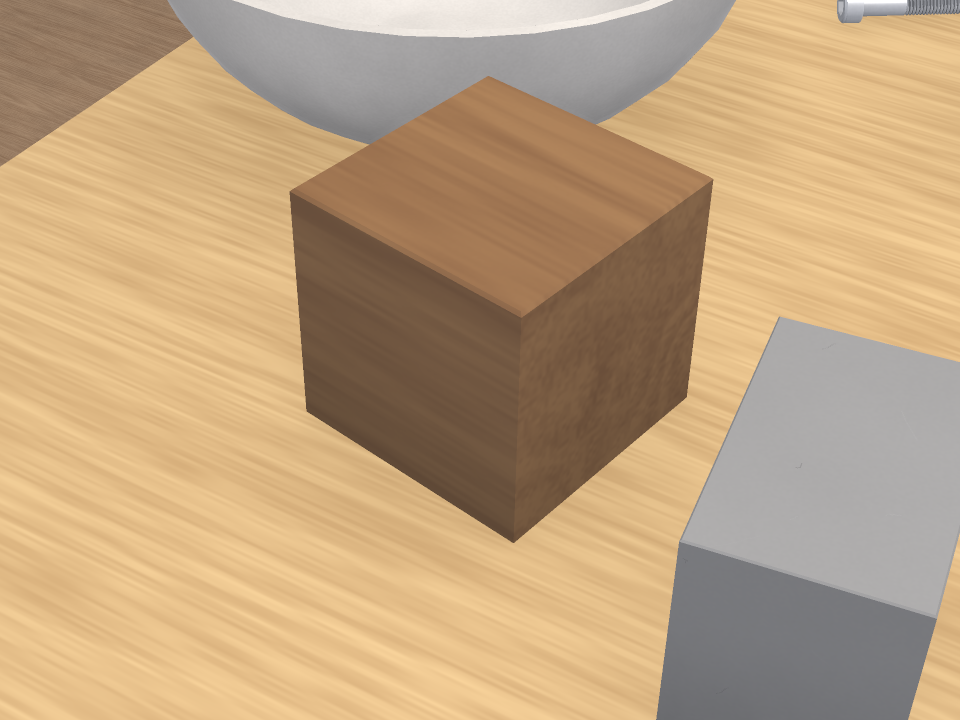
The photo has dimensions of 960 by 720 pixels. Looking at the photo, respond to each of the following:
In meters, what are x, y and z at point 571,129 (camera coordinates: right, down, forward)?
(0.017, -0.044, 0.311)

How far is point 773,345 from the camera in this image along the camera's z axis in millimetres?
267

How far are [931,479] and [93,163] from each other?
233 mm

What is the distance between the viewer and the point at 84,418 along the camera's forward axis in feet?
1.079

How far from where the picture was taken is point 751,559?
0.230 meters

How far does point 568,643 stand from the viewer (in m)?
0.286

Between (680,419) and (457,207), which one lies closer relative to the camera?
(457,207)

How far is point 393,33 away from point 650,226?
0.265 feet

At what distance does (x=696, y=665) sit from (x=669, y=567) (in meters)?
0.052

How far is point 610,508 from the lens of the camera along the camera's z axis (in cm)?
31.1

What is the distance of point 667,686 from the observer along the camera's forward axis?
25.4cm

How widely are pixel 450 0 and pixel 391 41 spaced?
12.1 centimetres

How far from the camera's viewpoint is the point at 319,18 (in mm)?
342

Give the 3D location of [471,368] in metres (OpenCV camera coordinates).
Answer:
(-0.001, 0.001, 0.285)

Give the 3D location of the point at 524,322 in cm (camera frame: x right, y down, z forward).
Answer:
(0.7, -0.6, 27.0)

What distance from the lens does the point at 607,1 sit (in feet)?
1.453

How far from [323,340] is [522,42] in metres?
0.078

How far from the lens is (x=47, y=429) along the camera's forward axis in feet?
1.070

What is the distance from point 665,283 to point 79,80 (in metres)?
1.831

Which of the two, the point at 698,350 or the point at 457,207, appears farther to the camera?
the point at 698,350

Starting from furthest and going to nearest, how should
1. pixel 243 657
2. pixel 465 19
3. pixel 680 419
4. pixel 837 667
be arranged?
pixel 465 19, pixel 680 419, pixel 243 657, pixel 837 667

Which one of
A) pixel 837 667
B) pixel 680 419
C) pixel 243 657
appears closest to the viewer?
pixel 837 667

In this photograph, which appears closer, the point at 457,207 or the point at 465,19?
the point at 457,207
